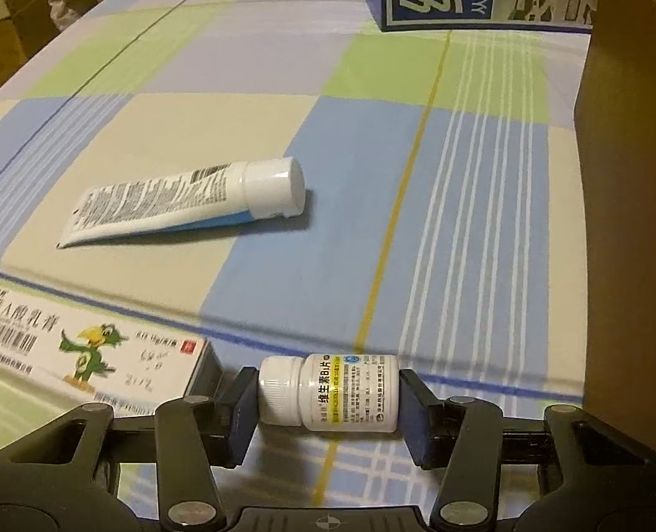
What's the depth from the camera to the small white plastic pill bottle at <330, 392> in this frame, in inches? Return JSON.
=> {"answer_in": 5.2}
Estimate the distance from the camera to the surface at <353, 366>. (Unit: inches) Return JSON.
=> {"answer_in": 5.4}
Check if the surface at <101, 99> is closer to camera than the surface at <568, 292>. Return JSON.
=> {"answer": false}
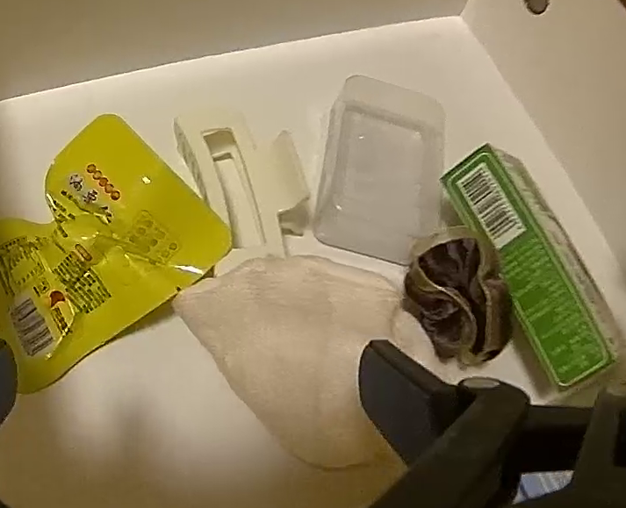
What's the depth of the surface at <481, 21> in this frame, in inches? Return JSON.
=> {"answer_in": 16.0}
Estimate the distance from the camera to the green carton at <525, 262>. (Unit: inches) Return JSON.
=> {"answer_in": 11.2}
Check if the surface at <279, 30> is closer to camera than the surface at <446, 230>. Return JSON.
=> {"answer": false}
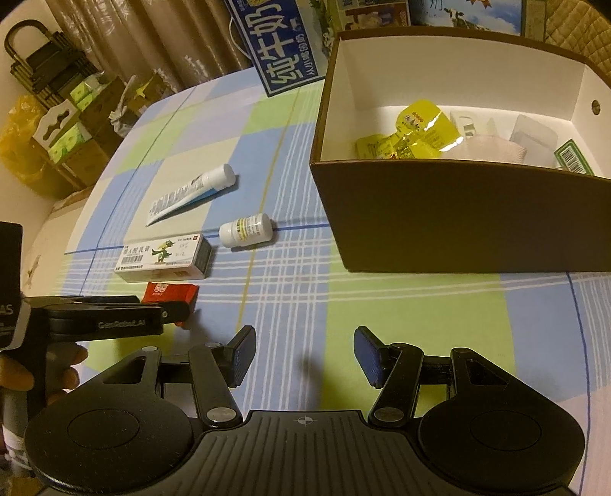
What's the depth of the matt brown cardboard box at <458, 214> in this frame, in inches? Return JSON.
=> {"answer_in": 5.8}
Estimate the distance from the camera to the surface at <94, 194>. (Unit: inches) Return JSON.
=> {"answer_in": 18.0}
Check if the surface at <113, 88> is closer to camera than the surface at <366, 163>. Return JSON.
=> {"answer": false}
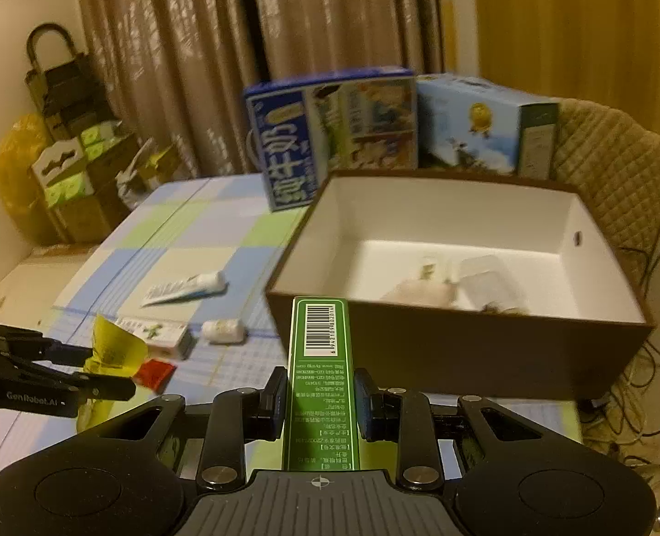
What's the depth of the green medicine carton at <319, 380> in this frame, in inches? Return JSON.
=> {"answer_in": 4.7}
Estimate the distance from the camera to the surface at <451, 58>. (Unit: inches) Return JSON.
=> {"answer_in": 33.3}
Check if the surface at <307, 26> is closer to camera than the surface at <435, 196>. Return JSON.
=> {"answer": false}
